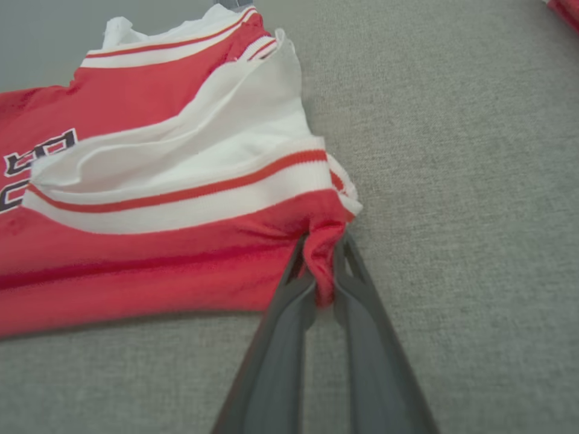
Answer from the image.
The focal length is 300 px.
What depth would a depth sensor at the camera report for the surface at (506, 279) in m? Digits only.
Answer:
0.095
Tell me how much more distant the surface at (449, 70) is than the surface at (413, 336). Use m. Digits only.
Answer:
0.060
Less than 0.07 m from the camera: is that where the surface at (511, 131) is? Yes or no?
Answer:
No
